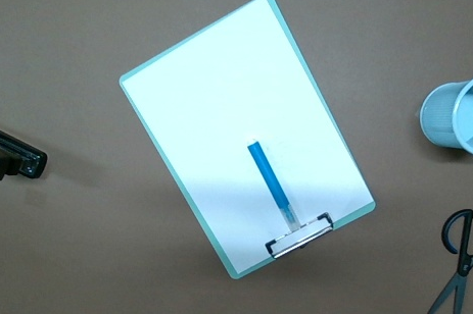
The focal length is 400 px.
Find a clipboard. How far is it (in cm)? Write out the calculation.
Location: (233, 88)
Edge pixels: (174, 178), (323, 99)
Apparent size = sqrt((323 - 174)^2 + (178 - 99)^2) = 169 px
Actual size ≈ 22.1 cm
Depth = focal length * actual size / apparent size = 400 * 22.1 / 169 = 52.3 cm
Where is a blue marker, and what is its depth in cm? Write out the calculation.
Location: (255, 150)
Edge pixels: (252, 144), (297, 230)
Apparent size = sqrt((297 - 252)^2 + (230 - 144)^2) = 97 px
Actual size ≈ 13.0 cm
Depth = focal length * actual size / apparent size = 400 * 13.0 / 97 = 53.6 cm
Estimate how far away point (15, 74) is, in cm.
51.0
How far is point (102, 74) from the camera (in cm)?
50.9
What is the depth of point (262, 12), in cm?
49.0
